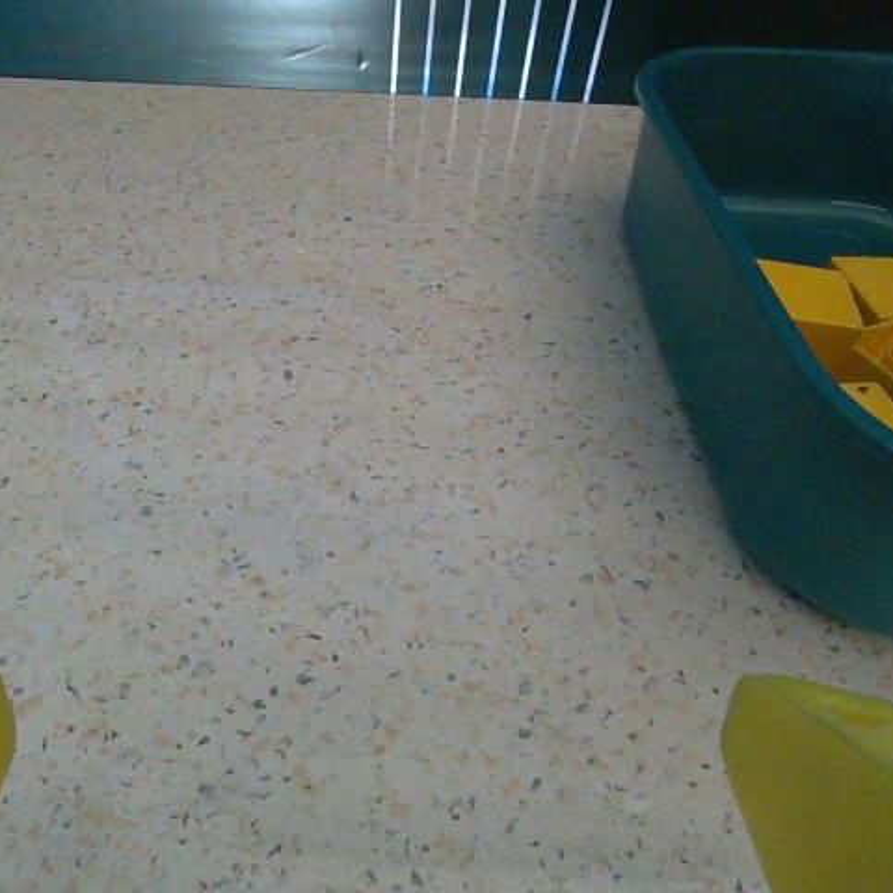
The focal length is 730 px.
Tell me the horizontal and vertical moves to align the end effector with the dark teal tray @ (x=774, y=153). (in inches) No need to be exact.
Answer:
7 to the right; 2 up
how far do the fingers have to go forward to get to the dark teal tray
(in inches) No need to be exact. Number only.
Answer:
10
